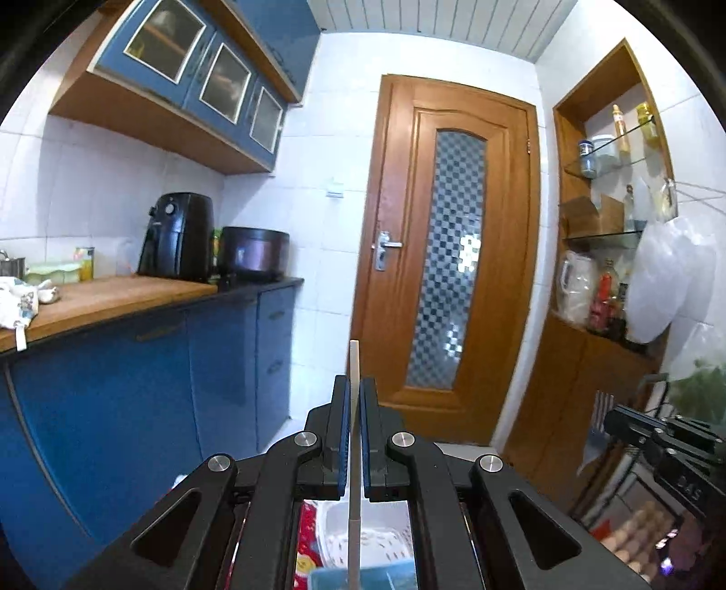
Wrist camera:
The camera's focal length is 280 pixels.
Q1. Depth to point (435, 320), please. In metres, please. No need to be exact.
A1. 1.3m.

Q2. How much distance separates the camera from point (385, 393)? In metres, please. No need to be exact.
A2. 1.4m.

Q3. Now determine: point (343, 233) or point (193, 219), which is farther from the camera?
A3. Point (343, 233).

Q4. Quick one: point (574, 393) nearer the lens than point (237, 176)? (Y/N)
A4. Y.

Q5. Quick one: depth of point (507, 216)? In metres, please. No need to be exact.
A5. 1.2m.

Q6. Give an estimate of the distance between point (237, 176) and point (193, 219). In metres, please. No need to be exact.
A6. 0.7m.

